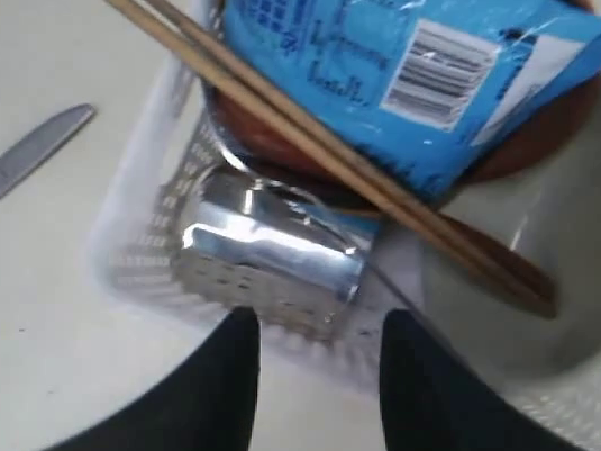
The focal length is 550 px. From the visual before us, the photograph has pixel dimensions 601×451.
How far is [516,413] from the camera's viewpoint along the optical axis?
0.079m

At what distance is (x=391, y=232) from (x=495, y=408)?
200 mm

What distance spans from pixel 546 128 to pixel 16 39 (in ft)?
0.894

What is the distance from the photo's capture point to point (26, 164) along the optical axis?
293 millimetres

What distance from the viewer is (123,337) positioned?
28.1 cm

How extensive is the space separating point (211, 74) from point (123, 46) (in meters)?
0.131

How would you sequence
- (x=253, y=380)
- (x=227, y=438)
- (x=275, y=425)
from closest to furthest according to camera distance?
1. (x=227, y=438)
2. (x=253, y=380)
3. (x=275, y=425)

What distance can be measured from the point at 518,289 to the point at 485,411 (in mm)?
197

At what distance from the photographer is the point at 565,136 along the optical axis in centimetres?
23.1

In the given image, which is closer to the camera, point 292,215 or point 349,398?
point 292,215

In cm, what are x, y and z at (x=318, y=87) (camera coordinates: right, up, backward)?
(0.7, 5.1, -20.1)

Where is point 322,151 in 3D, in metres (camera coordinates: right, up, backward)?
(0.009, 0.028, -0.210)

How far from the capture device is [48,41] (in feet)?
0.987

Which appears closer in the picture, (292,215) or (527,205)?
(292,215)

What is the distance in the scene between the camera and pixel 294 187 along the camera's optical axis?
232mm

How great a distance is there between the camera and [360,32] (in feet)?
0.589

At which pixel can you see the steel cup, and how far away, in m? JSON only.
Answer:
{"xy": [269, 247], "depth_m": 0.239}

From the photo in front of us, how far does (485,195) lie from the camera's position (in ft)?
0.909
